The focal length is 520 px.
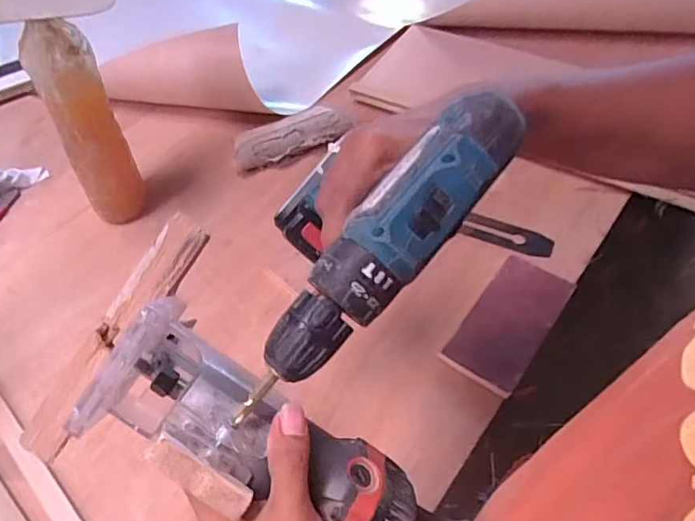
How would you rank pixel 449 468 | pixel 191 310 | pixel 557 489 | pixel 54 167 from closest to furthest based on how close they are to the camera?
pixel 557 489 < pixel 449 468 < pixel 191 310 < pixel 54 167

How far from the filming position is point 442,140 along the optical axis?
0.291m

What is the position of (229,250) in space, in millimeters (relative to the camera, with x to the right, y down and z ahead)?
(-172, -13, 730)

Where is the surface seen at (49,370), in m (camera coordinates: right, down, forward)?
(-0.383, 0.141, 0.609)

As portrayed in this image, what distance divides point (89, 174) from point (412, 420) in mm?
529

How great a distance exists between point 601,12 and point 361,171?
1131 mm

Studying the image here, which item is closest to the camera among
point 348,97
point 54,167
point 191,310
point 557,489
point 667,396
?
point 667,396

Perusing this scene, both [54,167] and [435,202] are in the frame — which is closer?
[435,202]

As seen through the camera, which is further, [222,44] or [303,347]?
[222,44]

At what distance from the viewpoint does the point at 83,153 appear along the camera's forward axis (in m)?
0.648

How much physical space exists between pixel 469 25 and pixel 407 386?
31.21 inches

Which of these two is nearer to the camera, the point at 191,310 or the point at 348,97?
the point at 191,310

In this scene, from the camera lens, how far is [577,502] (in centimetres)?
29.9

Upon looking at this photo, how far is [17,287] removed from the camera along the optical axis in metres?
0.685

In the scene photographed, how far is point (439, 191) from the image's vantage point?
0.283 meters

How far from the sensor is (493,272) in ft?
2.326

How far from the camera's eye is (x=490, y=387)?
60.9 centimetres

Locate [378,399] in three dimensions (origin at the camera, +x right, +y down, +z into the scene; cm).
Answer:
(3.3, 16.3, 59.7)

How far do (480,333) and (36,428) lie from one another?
0.494m

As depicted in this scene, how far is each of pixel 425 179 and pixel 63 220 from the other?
0.679 meters

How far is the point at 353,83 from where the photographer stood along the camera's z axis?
0.964 metres

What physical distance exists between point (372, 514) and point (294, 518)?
52 millimetres

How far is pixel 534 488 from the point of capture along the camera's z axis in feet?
1.123
